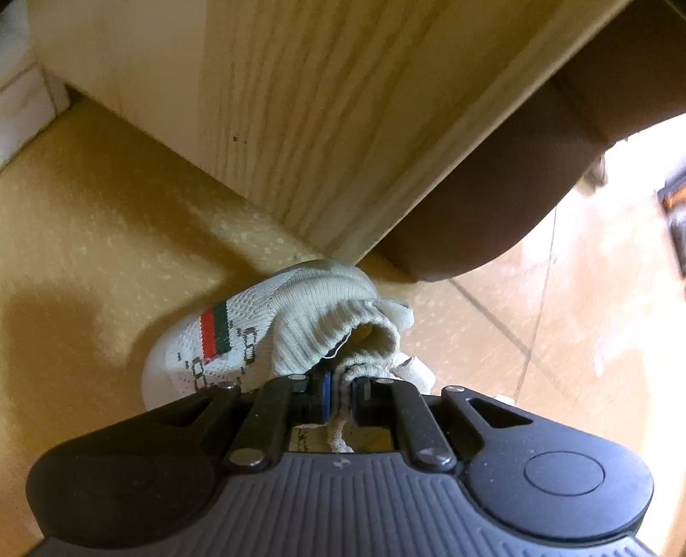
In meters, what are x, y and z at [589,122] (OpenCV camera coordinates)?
(0.119, -0.078, 0.103)

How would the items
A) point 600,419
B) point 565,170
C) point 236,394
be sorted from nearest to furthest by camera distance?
point 236,394 < point 565,170 < point 600,419

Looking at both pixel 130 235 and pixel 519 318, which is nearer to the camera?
pixel 130 235

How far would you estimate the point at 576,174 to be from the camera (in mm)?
131

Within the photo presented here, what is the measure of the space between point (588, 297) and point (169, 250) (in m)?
0.473

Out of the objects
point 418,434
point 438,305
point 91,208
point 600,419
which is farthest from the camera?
point 600,419

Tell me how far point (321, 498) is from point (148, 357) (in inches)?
5.49

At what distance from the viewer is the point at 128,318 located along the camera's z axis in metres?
0.154

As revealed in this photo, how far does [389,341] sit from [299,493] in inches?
3.71

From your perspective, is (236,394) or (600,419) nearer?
(236,394)

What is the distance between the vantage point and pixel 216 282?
0.591ft

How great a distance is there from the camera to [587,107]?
98 mm

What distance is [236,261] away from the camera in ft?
0.619

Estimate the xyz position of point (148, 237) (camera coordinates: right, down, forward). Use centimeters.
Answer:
(-11.9, -3.1, 17.2)

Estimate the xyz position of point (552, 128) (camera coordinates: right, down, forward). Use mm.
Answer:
(102, -77, 117)

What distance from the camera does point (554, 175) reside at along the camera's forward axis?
0.137 meters

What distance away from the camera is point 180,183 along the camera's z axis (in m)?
0.190

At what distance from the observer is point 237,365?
133mm

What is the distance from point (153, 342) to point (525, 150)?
224mm

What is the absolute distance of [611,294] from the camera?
1.260ft

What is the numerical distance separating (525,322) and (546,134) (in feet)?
0.663

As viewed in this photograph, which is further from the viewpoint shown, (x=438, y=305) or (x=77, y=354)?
(x=438, y=305)

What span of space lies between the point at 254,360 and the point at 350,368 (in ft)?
0.136
